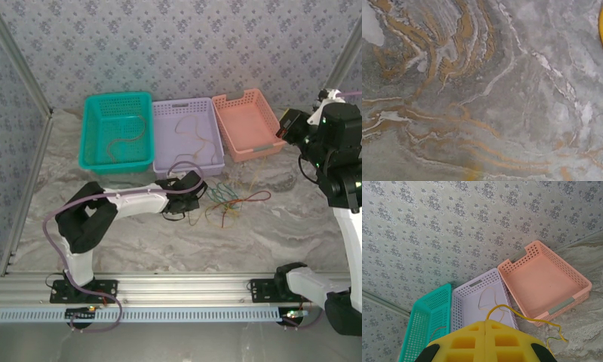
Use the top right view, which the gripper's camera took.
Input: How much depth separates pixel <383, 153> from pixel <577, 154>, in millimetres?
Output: approx. 28 mm
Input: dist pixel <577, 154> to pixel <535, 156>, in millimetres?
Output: approx. 21 mm
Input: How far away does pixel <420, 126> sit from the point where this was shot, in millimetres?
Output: approx. 102 mm
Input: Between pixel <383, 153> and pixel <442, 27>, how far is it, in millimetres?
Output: approx. 52 mm
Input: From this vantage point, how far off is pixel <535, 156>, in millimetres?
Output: approx. 119 mm
